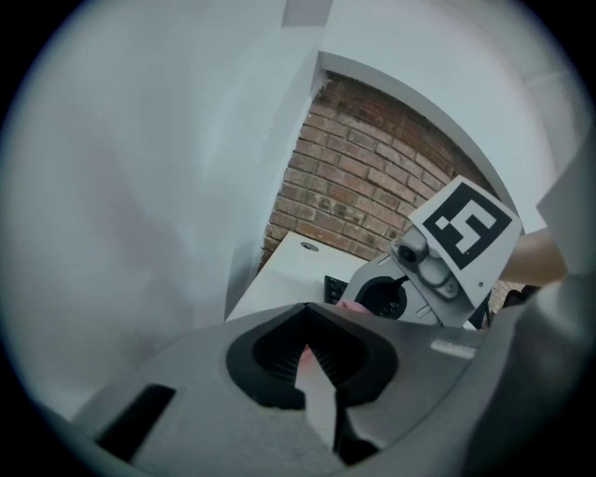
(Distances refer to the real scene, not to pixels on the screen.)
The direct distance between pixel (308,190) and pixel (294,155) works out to 149 mm.
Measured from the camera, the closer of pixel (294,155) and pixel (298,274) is pixel (298,274).
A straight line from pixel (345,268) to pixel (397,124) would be 626 mm long.
